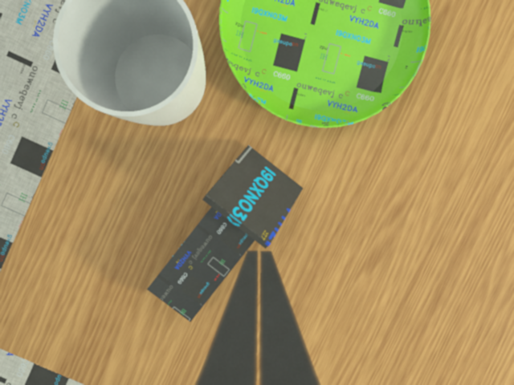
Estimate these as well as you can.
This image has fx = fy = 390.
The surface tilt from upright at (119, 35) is 5°.
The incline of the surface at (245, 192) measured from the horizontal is 44°.
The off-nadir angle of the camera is 3°.
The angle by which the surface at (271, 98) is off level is 31°.
